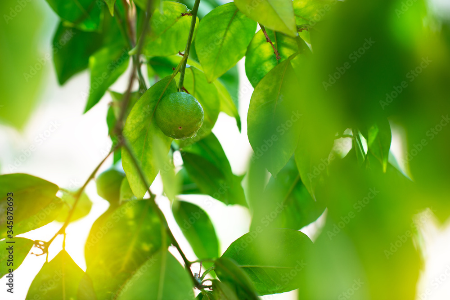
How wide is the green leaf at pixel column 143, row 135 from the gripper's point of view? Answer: approximately 3.4 cm
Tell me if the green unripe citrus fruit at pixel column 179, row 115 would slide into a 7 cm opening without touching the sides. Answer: yes
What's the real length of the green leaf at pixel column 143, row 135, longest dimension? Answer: approximately 8.1 cm
